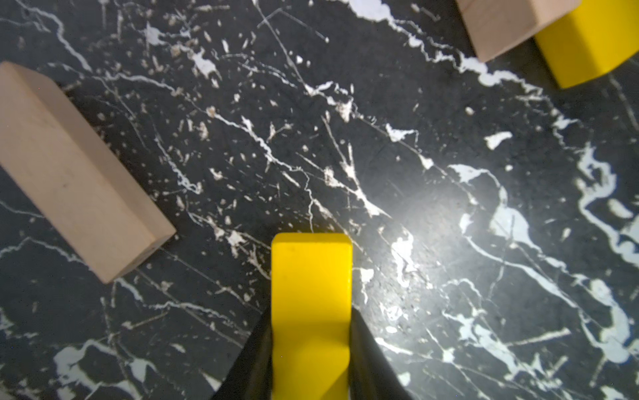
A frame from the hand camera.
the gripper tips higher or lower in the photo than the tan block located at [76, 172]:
Lower.
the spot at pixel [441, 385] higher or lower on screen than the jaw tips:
Lower.
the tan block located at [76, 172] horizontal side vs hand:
Left.
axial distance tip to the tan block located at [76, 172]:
0.9 centimeters.
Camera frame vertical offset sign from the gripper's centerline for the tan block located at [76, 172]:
Up.
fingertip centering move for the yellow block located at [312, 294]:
Left by 0.0 centimeters, up by 2.4 centimeters.
